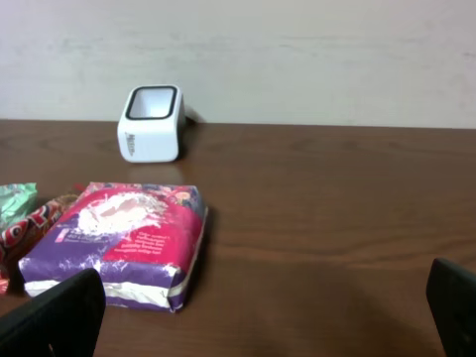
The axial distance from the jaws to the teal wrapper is 23.4 centimeters.
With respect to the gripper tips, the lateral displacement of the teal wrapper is 28.2 centimeters left.
